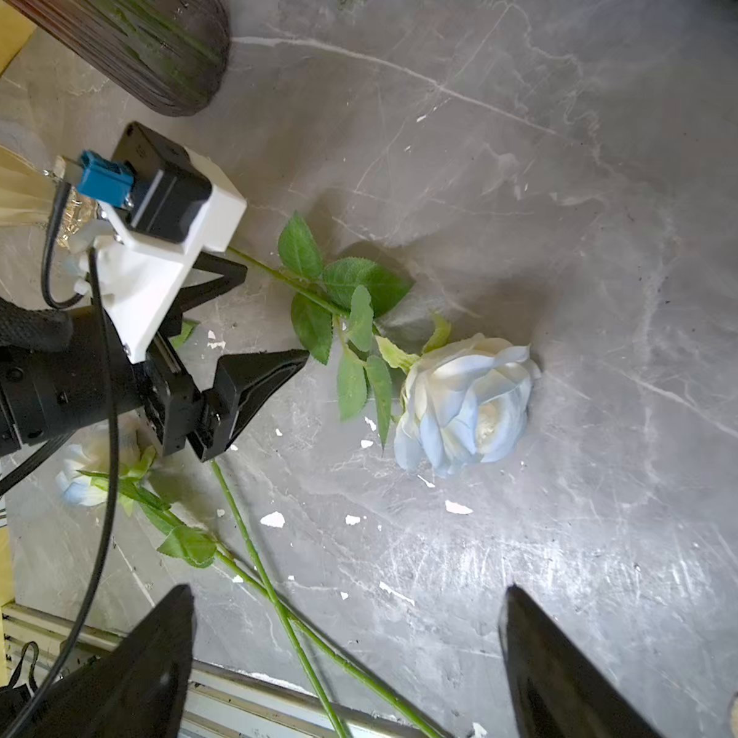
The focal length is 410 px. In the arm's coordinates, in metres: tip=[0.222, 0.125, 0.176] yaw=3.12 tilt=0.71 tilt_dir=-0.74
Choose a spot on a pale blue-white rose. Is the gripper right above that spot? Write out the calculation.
Pale blue-white rose: pixel (468, 385)
Spot straight below the gripper: (506, 461)
Error right in the picture ≈ -0.005 m
Error up in the picture ≈ 0.043 m
Picture right, in the arm's axes = (cos(yaw), sin(yaw)) = (cos(3.12), sin(3.12)) = (-1.000, 0.022)
Picture up, in the arm's axes = (-sin(yaw), cos(yaw)) = (-0.022, -1.000)
Move = error right * picture right + error up * picture up = -0.005 * (-1.000, 0.022) + 0.043 * (-0.022, -1.000) = (0.004, -0.043) m
Goal = tip + move = (0.222, 0.125) + (0.004, -0.043) = (0.226, 0.082) m
Length of the move = sqrt(0.004^2 + (-0.043)^2) = 0.043 m
Lined up (within 0.02 m)? 0.043 >= 0.02, so no
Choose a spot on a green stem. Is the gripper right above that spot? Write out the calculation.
Green stem: pixel (267, 582)
Spot straight below the gripper: (506, 461)
Error right in the picture ≈ -0.183 m
Error up in the picture ≈ -0.115 m
Picture right, in the arm's axes = (cos(yaw), sin(yaw)) = (cos(3.12), sin(3.12)) = (-1.000, 0.022)
Picture up, in the arm's axes = (-sin(yaw), cos(yaw)) = (-0.022, -1.000)
Move = error right * picture right + error up * picture up = -0.183 * (-1.000, 0.022) + (-0.115) * (-0.022, -1.000) = (0.186, 0.111) m
Goal = tip + move = (0.222, 0.125) + (0.186, 0.111) = (0.408, 0.236) m
Length of the move = sqrt(0.186^2 + 0.111^2) = 0.217 m
Lined up (within 0.02 m)? 0.217 >= 0.02, so no
